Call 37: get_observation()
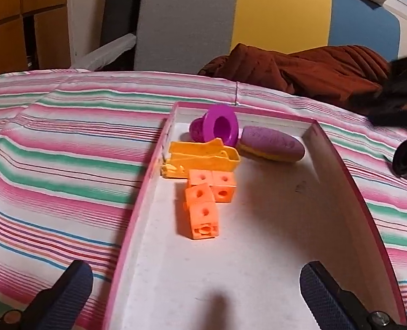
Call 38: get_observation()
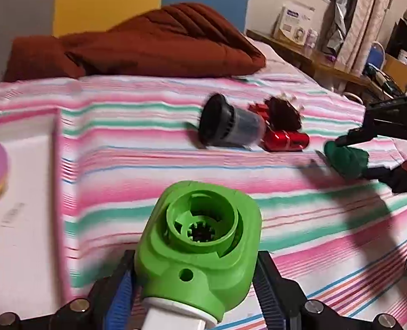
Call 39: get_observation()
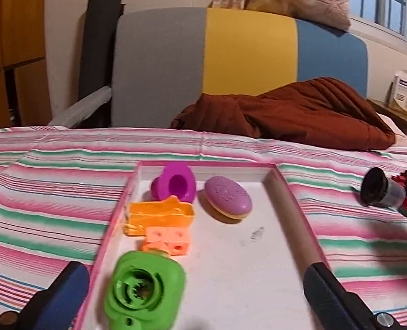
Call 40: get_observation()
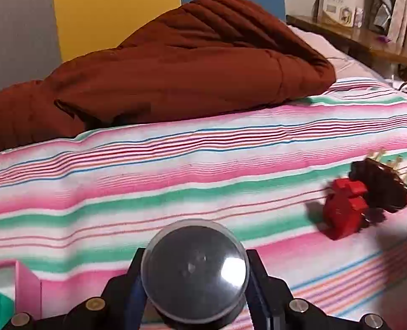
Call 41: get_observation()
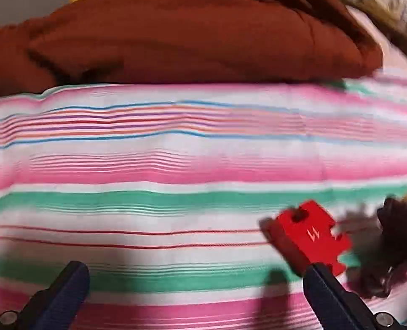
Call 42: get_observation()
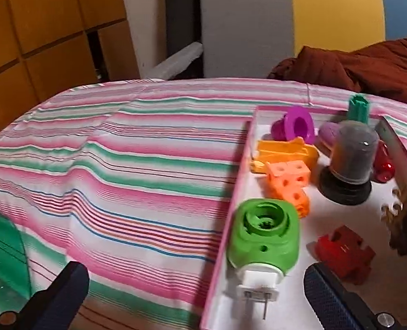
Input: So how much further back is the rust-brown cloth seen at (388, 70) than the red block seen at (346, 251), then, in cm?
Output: It's 27.4 centimeters deeper.
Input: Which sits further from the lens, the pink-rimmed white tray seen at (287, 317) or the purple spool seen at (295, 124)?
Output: The purple spool is more distant.
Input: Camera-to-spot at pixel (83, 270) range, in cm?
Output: Its depth is about 9.6 centimeters.
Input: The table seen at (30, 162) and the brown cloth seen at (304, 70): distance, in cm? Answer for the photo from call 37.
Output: Roughly 53.2 centimeters.
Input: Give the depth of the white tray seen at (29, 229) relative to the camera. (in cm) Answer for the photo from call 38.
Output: The depth is 15.0 centimeters.
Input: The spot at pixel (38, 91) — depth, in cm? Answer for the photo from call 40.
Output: Approximately 27.9 centimeters.
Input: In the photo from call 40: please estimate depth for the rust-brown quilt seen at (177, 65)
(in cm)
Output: Somewhere near 29.8 centimeters.
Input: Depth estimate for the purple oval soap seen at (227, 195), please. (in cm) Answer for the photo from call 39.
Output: Somewhere near 28.5 centimeters.
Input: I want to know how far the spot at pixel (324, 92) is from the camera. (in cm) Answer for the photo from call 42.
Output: 44.2 centimeters.
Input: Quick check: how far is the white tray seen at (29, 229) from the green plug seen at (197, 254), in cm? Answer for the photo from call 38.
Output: About 13.5 centimeters.
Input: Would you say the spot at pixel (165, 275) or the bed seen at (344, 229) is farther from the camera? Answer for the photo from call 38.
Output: My answer is the bed seen at (344, 229).
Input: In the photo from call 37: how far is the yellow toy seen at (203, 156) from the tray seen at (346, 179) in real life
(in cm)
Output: ~14.6 centimeters
